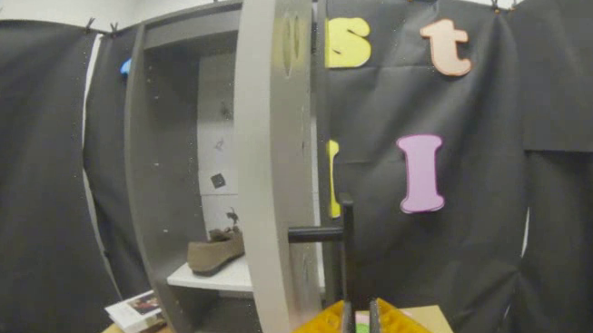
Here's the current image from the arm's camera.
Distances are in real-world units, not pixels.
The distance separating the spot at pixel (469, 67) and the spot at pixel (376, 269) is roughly 93.2 cm.
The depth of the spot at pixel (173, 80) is 64.1 cm.
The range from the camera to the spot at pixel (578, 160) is 54.1 cm.
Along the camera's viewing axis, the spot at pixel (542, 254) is 68.7 cm out.
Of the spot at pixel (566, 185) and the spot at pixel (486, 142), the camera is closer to the spot at pixel (566, 185).
